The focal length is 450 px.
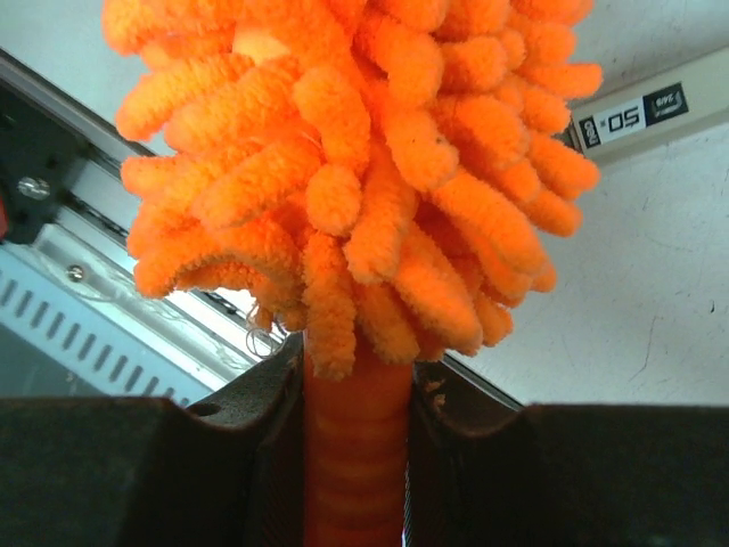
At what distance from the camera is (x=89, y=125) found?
0.24m

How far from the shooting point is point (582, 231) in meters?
0.23

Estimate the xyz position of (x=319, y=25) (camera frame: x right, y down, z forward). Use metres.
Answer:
(-0.007, -0.040, 0.070)

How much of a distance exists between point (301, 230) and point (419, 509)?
0.183 ft

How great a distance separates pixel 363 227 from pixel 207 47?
1.59 inches

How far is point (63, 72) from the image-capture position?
24.1cm

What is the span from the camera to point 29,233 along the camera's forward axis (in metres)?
0.25

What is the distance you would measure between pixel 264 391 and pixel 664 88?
0.20 metres

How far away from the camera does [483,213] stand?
0.08 metres

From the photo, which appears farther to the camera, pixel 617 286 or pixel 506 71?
pixel 617 286

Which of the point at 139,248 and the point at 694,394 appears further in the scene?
the point at 694,394

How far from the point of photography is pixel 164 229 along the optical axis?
0.242 feet

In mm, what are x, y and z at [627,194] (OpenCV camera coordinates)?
(135, -43, 229)

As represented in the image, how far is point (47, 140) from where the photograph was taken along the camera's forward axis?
238 millimetres

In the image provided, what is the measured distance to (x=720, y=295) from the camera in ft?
0.76

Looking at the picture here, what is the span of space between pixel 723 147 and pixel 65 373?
0.37 m

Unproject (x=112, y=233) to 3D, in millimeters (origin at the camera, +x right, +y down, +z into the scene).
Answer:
(-139, -25, 247)

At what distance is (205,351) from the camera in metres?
0.25

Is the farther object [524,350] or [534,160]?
[524,350]

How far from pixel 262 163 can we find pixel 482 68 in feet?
0.13
